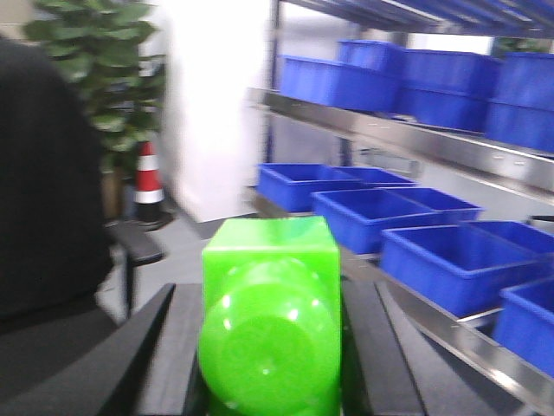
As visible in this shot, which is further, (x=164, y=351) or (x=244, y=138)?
(x=244, y=138)

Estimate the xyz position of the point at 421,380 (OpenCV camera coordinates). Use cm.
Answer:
(2.7, 3.3, 7.4)

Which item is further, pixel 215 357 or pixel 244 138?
pixel 244 138

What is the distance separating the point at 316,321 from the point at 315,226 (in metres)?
0.03

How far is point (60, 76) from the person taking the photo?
3.458 ft

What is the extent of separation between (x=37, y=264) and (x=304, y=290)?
1121mm

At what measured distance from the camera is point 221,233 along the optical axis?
107 mm

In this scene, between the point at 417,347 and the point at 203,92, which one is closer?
the point at 417,347

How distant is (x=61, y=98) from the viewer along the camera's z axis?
1041 millimetres

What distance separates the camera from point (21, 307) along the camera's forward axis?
40.81 inches

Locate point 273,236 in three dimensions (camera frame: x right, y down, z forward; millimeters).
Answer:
(1, 11, 102)

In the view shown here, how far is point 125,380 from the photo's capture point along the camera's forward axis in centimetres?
7.4

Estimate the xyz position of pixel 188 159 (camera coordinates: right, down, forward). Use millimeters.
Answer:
(-595, -220, 3226)

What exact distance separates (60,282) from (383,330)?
1.16 meters

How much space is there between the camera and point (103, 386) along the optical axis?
0.07 m

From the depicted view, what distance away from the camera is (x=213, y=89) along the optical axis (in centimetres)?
293.2

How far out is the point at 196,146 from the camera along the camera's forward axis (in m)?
3.06

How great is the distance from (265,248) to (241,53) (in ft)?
9.78

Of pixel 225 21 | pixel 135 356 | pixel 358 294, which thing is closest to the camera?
pixel 135 356

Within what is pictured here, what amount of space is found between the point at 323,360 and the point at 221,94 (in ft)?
9.77

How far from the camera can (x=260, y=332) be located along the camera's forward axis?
0.08 m

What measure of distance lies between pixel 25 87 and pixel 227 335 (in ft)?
3.50

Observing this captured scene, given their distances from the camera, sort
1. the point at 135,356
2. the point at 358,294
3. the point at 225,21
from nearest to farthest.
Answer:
the point at 135,356
the point at 358,294
the point at 225,21
